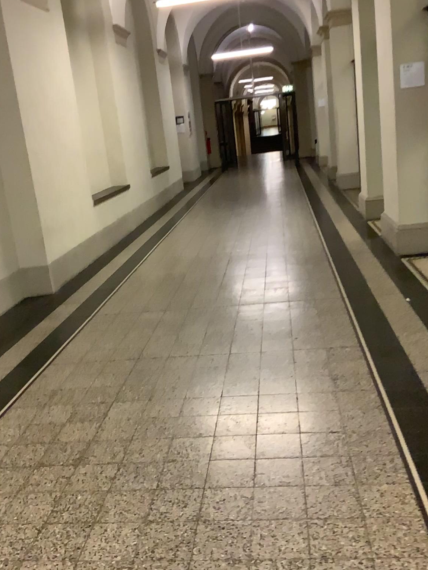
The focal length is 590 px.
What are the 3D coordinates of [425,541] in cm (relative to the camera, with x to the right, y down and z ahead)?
(70, 85, 203)

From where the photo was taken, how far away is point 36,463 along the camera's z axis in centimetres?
275

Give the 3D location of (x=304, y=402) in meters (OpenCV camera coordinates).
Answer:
(0.46, 0.60, 3.08)

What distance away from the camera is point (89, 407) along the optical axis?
326 cm

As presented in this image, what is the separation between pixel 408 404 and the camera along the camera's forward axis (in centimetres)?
292

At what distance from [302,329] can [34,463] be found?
2024 millimetres

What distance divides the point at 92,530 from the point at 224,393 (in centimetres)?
117

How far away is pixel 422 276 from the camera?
487 centimetres

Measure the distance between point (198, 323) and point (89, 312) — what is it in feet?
3.47

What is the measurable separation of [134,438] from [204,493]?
0.60 m

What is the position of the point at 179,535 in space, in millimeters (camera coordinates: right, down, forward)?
(-126, 903, 2185)

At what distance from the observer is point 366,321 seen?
13.5 feet

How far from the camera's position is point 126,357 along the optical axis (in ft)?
12.8

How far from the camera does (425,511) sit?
2.18 metres

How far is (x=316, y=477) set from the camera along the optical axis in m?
2.44

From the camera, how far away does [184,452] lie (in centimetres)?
273
